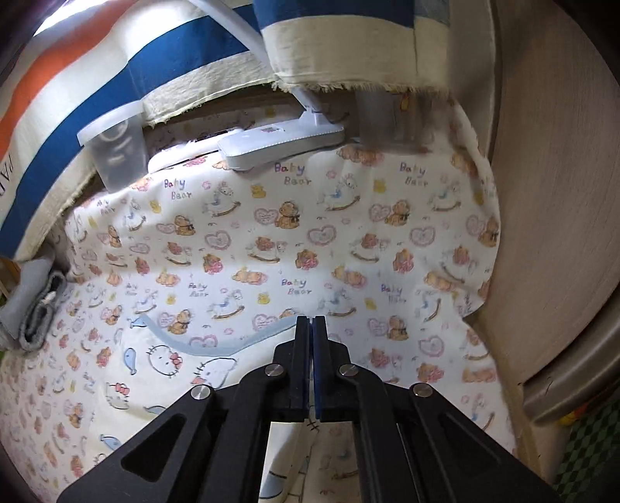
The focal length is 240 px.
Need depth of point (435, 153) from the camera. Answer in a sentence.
Point (435, 153) sits about 22.1 centimeters away.

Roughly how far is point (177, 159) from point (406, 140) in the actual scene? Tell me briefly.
Somewhere around 26.9 centimeters.

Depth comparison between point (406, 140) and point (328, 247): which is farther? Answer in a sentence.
Point (328, 247) is the farther one.

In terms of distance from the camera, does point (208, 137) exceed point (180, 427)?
yes

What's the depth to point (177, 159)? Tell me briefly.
About 24.5 centimeters from the camera.

